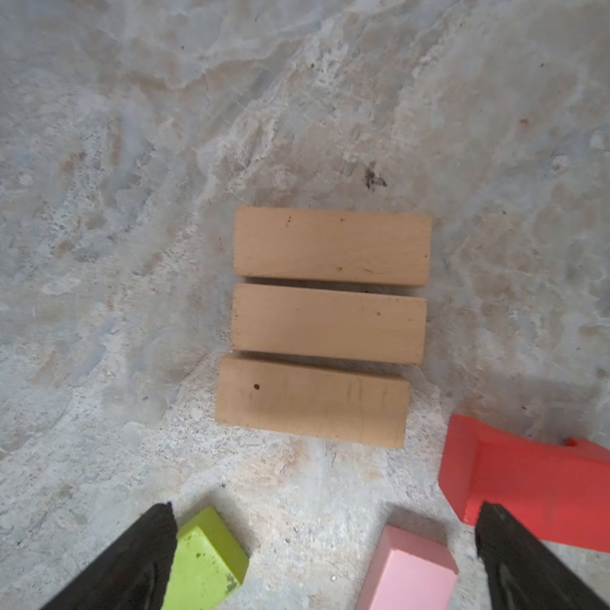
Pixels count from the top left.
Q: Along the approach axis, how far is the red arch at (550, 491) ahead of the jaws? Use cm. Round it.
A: 2 centimetres
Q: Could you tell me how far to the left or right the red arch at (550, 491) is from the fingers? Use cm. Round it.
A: Right: 8 centimetres
